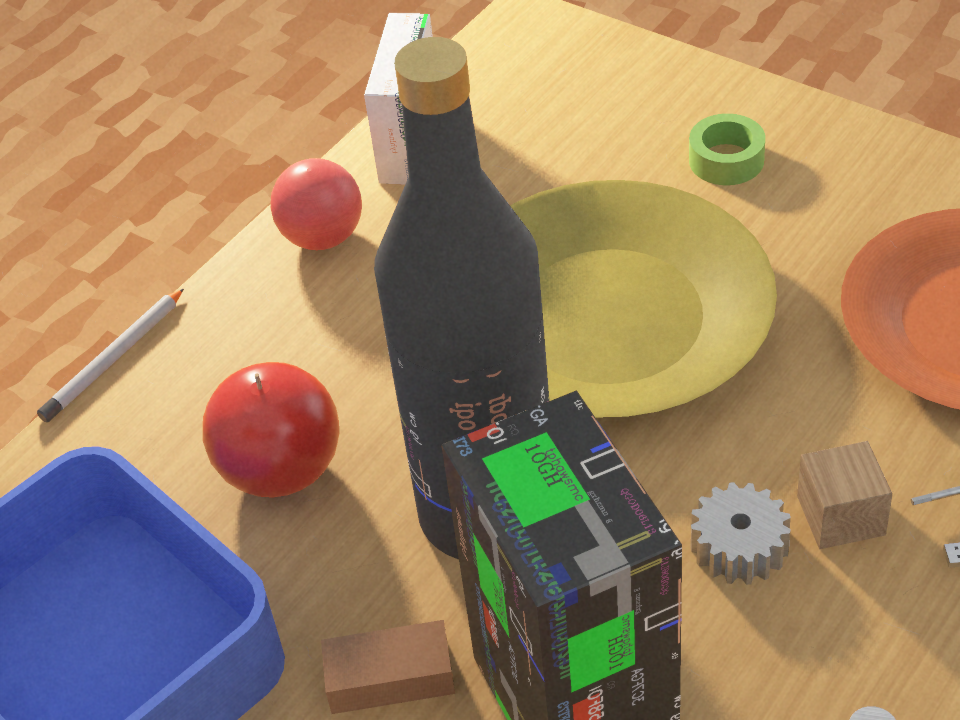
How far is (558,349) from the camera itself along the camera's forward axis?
985 millimetres

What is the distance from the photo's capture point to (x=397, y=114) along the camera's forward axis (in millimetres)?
1055

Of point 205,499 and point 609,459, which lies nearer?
point 609,459

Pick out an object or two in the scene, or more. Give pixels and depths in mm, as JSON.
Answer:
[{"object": "box", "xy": [565, 570], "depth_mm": 677}, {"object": "pen", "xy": [108, 357], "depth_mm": 1004}]

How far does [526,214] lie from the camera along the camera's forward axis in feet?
3.417

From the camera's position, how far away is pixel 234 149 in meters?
2.361

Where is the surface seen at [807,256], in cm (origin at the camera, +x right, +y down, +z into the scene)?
(19.9, -6.3, 102.6)

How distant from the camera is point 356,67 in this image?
2.465m

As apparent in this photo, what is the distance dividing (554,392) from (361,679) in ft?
0.692

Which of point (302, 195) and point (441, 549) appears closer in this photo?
point (441, 549)

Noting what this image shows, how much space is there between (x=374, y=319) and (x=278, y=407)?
0.478ft

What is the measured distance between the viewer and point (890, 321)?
97.4 centimetres

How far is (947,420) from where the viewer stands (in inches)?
36.65

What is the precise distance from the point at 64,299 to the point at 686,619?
1489 mm

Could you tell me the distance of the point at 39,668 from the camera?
866 millimetres

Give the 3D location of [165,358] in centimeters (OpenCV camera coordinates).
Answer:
(-18.8, -0.1, 101.1)

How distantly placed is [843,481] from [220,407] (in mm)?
327

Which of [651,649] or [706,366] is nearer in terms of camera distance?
[651,649]
